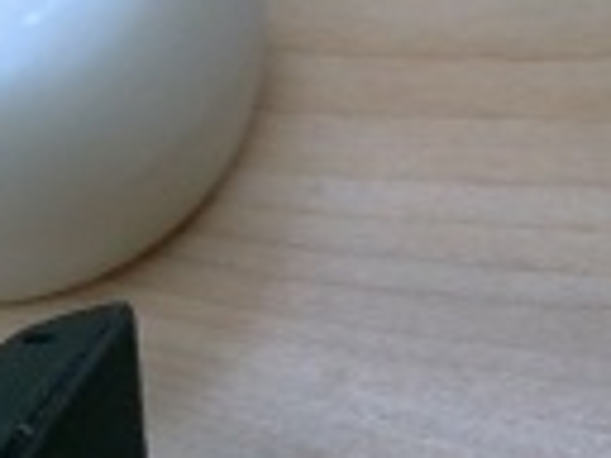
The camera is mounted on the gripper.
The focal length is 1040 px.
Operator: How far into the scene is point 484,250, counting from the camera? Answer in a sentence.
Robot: The range from the camera to point 484,250 is 12.4 centimetres.
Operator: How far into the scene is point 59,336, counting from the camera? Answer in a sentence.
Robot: The range from the camera to point 59,336 is 8.9 centimetres.
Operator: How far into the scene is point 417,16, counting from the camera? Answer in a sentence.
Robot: The range from the camera to point 417,16 is 14.7 centimetres.
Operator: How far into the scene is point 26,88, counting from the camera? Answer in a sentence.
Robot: The range from the camera to point 26,88 is 10.2 centimetres.
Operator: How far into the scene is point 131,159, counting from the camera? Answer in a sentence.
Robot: The range from the camera to point 131,159 is 11.2 centimetres.
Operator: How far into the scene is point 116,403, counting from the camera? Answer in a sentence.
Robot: The range from the camera to point 116,403 is 8.9 centimetres.
